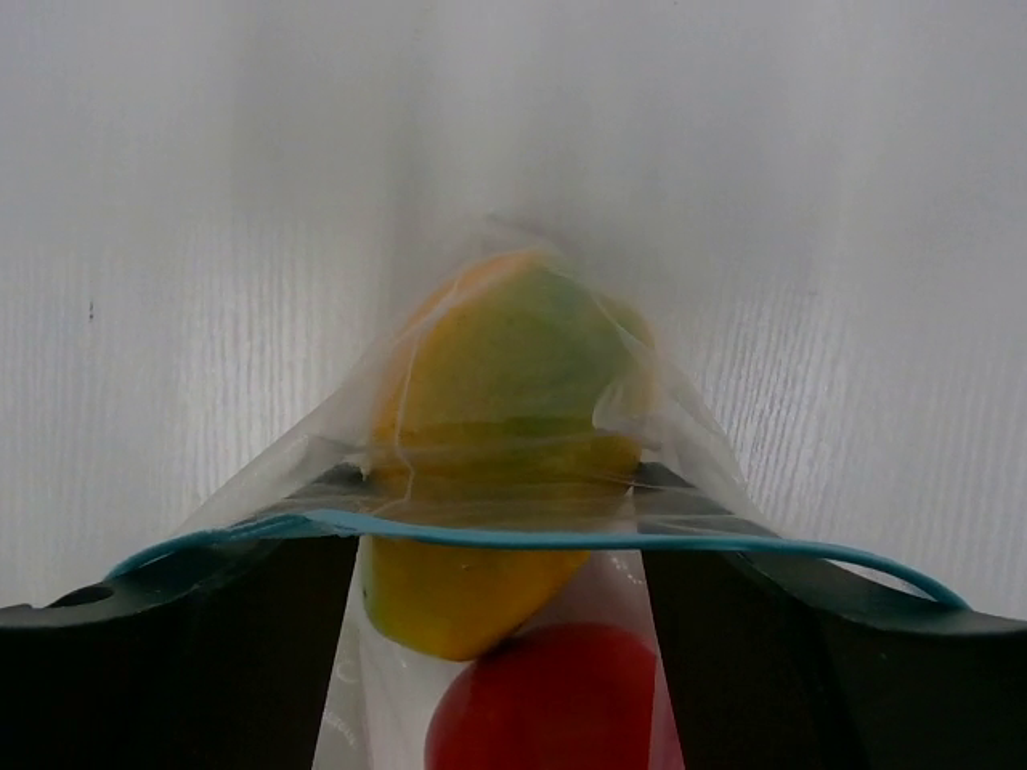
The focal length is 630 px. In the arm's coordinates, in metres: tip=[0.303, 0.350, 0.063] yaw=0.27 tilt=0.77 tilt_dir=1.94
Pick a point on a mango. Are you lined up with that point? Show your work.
Mango: at (504, 368)
Going straight down, the gripper lands at: (497, 475)
Error right in the picture ≈ 0.002 m
Error up in the picture ≈ 0.025 m
Picture right, in the arm's axes = (cos(yaw), sin(yaw)) = (cos(0.27), sin(0.27)) = (0.964, 0.267)
Picture up, in the arm's axes = (-sin(yaw), cos(yaw)) = (-0.267, 0.964)
Move = error right × picture right + error up × picture up = 0.002 × (0.964, 0.267) + 0.025 × (-0.267, 0.964) = (-0.005, 0.025) m
New position = tip + move = (0.303, 0.350) + (-0.005, 0.025) = (0.298, 0.375) m
Length of the move = √((-0.005)² + 0.025²) = 0.025 m
Lined up (within 0.02 m)? 0.025 ≥ 0.02, so no
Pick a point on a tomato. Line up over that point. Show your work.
Tomato: at (562, 698)
Going straight down, the gripper lands at: (497, 475)
Error right in the picture ≈ 0.016 m
Error up in the picture ≈ -0.053 m
Picture right, in the arm's axes = (cos(yaw), sin(yaw)) = (cos(0.27), sin(0.27)) = (0.964, 0.267)
Picture up, in the arm's axes = (-sin(yaw), cos(yaw)) = (-0.267, 0.964)
Move = error right × picture right + error up × picture up = 0.016 × (0.964, 0.267) + (-0.053) × (-0.267, 0.964) = (0.030, -0.047) m
New position = tip + move = (0.303, 0.350) + (0.030, -0.047) = (0.333, 0.303) m
Length of the move = √(0.030² + (-0.047)²) = 0.056 m
Lined up before the move (within 0.02 m)? 0.056 ≥ 0.02, so no
